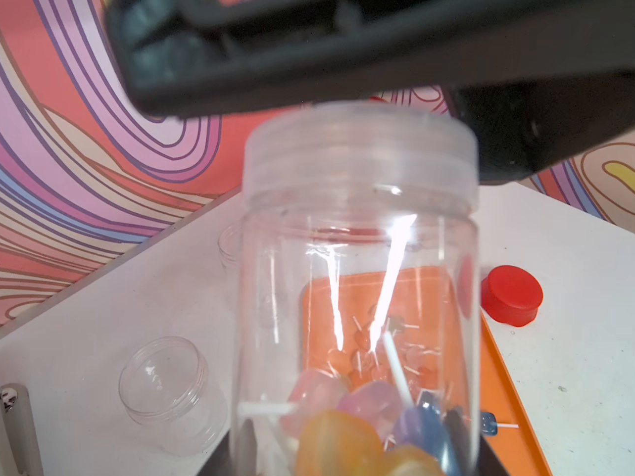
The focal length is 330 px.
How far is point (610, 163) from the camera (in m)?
0.54
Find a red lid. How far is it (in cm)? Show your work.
Pixel: (511, 291)
Edge pixels: (499, 322), (522, 269)
Size in pixels = √((522 − 499)² + (322 − 269)²) = 58 px
True size ≈ 7.1 cm
Distance from the camera = focal length × true size ÷ size in pixels = 330 × 7.1 ÷ 58 = 40.4 cm
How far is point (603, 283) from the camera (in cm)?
44.8
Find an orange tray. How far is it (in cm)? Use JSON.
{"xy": [517, 448], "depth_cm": 31.5}
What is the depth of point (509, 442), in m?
0.32
